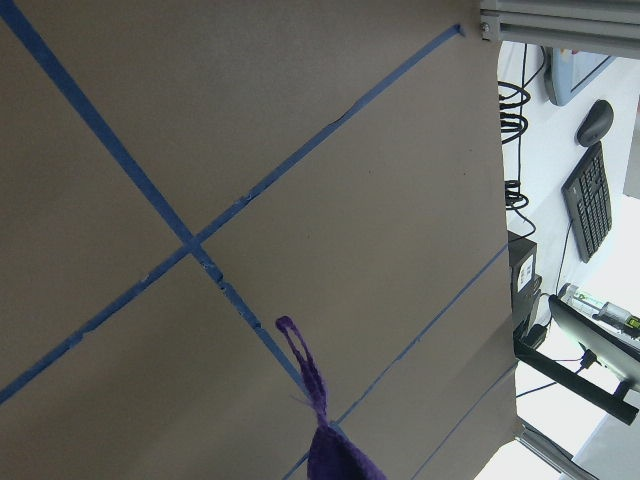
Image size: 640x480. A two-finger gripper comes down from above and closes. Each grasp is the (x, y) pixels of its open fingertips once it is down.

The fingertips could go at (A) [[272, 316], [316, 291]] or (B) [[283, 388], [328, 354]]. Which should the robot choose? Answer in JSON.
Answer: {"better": "B", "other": "misses"}

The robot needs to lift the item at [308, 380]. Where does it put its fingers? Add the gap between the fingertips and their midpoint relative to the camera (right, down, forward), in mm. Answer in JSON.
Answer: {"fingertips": [[289, 374], [316, 352]], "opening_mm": 41, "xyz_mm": [-20, 138, 534]}

